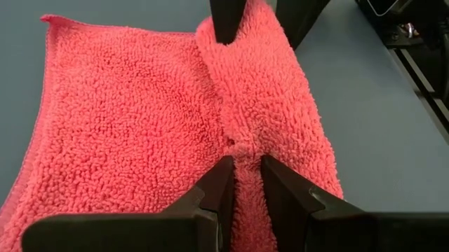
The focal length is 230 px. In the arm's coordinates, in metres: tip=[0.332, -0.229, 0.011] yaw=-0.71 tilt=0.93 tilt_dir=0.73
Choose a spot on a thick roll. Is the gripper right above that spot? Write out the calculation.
Thick roll: pixel (263, 105)
Going straight down, the gripper lands at: (247, 167)
Error right in the picture ≈ 0.006 m
Error up in the picture ≈ 0.027 m
Picture right, in the arm's axes = (cos(yaw), sin(yaw)) = (cos(-0.71), sin(-0.71)) = (0.758, -0.652)
Picture up, in the arm's axes = (-sin(yaw), cos(yaw)) = (0.652, 0.758)
Move = error right × picture right + error up × picture up = 0.006 × (0.758, -0.652) + 0.027 × (0.652, 0.758) = (0.022, 0.017) m
Target = tip + move = (0.332, -0.229) + (0.022, 0.017) = (0.354, -0.212) m
Distance to move = √(0.022² + 0.017²) = 0.028 m
Lined up (within 0.02 m)? 0.028 ≥ 0.02, so no
